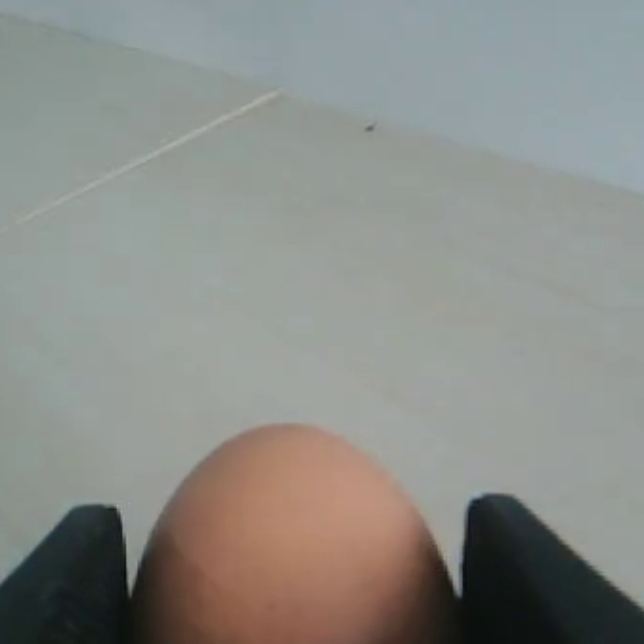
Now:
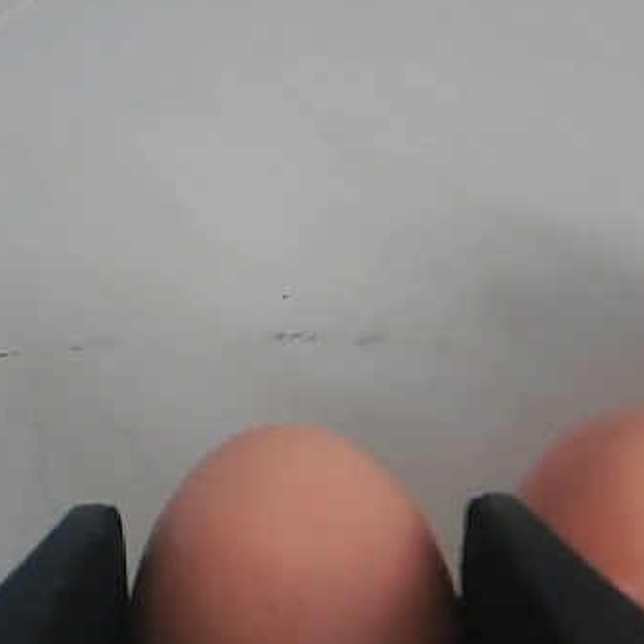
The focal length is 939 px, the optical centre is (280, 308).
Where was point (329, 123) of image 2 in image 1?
[218, 414]
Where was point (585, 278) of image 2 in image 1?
hidden
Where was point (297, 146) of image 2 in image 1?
[190, 429]
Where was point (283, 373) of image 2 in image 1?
hidden
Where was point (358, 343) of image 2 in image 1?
hidden
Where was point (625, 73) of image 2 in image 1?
[438, 418]
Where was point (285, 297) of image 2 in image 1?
hidden
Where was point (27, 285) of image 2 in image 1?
out of view
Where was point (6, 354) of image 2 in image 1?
out of view
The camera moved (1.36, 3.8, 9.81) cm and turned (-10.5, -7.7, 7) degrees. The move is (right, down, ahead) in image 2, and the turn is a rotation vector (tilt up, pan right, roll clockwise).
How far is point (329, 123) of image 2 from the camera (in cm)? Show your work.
Match in image 1: (218, 414)
Lens distortion: small
Corrected for the turn = (218, 414) rotated by (10.5, 7.7, -7) degrees = (347, 241)
Disparity in y = 241 − 123 = 118 px
Pixels from centre = 241 − 308 = -67 px
Depth = (focal length × move down − pixels from centre × move ahead) ÷ disparity = (939 × 3.8 − (-67) × 9.81) ÷ 118 = (3568.2 − (-657.27)) ÷ 118 = 4225.47 ÷ 118 = 35.8 cm
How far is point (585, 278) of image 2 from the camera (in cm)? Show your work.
Match in image 1: hidden, so can't triangulate
Depth by eye ≈ 26.1 cm
